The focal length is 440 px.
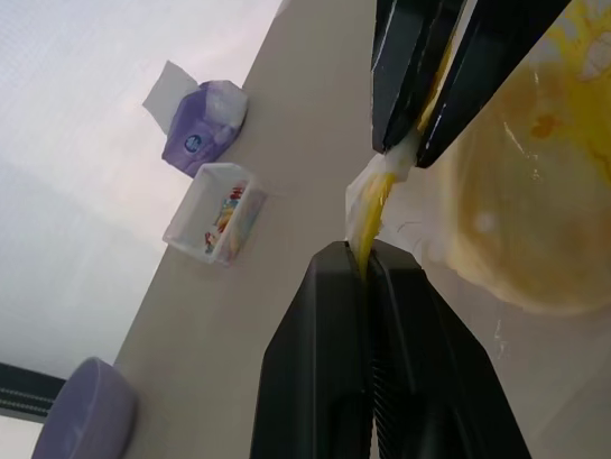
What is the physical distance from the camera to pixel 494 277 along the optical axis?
14.9 cm

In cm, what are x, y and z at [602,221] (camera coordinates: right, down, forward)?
(10.5, -0.3, 15.4)

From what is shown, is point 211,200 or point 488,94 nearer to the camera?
point 488,94

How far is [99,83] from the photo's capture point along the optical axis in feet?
2.530

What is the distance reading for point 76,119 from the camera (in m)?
0.763

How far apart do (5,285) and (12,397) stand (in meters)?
0.182

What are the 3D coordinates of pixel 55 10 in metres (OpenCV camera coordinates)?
(-0.410, -0.359, 0.719)

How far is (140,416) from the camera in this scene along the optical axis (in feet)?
1.538

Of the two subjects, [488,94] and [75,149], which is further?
[75,149]

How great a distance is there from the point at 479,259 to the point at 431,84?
0.081 m

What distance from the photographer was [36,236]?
755 millimetres

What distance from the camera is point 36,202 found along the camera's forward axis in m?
0.749

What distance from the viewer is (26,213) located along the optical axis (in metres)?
0.743

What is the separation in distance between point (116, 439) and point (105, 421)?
0.075 ft

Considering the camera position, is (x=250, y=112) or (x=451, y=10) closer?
(x=451, y=10)

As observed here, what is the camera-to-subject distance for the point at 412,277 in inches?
2.92

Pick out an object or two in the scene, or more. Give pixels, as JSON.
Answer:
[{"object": "clear plastic bag", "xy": [539, 203]}]

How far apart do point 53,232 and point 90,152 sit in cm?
15.3
